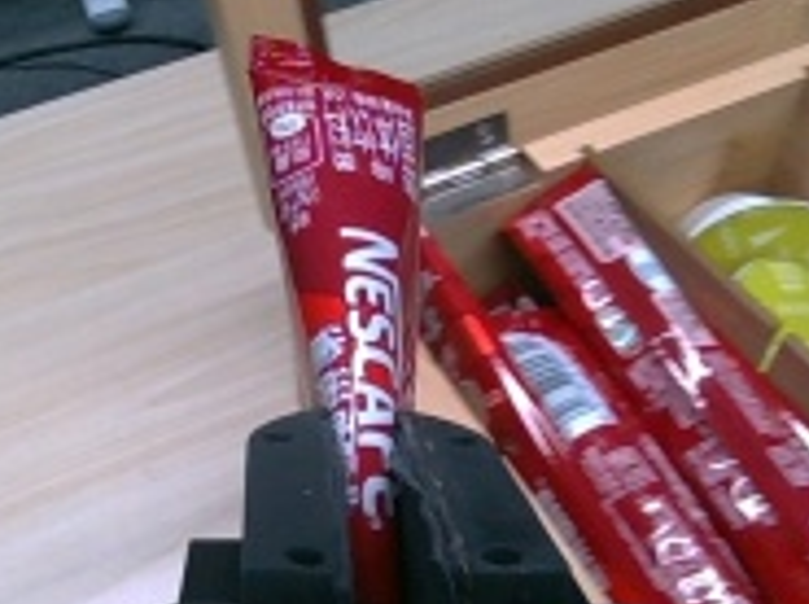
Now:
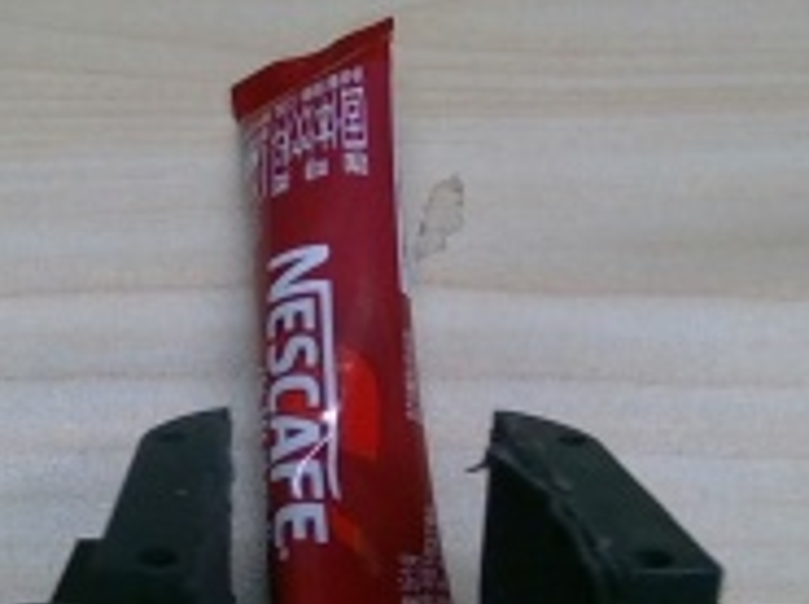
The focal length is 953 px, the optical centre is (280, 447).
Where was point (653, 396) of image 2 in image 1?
out of view
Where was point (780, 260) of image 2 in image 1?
[62, 586]
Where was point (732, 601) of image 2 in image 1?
out of view
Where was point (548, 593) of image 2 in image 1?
on the gripper
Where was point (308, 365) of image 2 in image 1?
moved
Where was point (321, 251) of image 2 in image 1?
moved
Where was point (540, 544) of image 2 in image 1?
on the gripper
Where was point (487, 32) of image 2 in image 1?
out of view
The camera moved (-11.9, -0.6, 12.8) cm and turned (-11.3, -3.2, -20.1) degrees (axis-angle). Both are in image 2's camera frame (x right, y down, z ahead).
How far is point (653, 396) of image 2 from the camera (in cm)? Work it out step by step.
In image 1: out of view, so can't triangulate
Estimated depth ≈ 12.8 cm
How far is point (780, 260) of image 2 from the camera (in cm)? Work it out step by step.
In image 1: (62, 586)
Lens distortion: small
Without the rotation = (62, 586) rotated by (11.3, 3.2, 20.1) degrees = (115, 327)
Shift in x = 115 - 780 = -665 px
Pixels from centre = 115 - 280 = -165 px
Depth = (focal length · move right - pixels from centre · move ahead) / shift = (953 · (-11.9) - (-165) · 12.8) / (-665) = (-11340.7 - (-2112)) / (-665) = -9228.7 / (-665) = 13.9 cm
